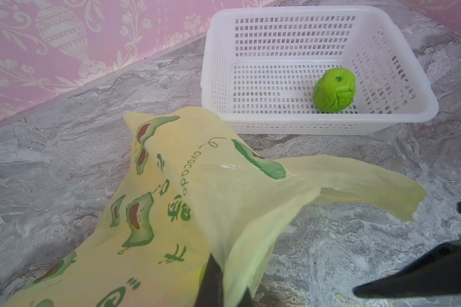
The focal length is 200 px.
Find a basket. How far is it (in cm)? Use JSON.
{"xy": [271, 49], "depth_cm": 48.3}
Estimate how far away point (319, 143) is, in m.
0.387
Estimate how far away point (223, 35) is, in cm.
46.6
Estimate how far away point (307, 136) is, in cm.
39.7
